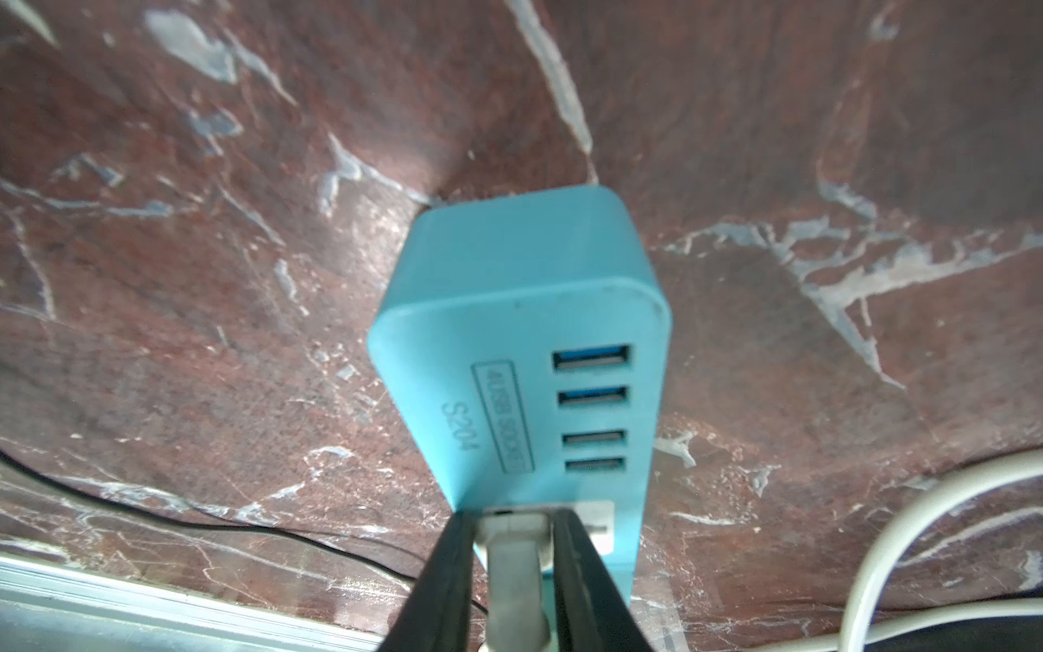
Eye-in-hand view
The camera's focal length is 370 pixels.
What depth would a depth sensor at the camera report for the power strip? 5.8 cm
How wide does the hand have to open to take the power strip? 5.1 cm
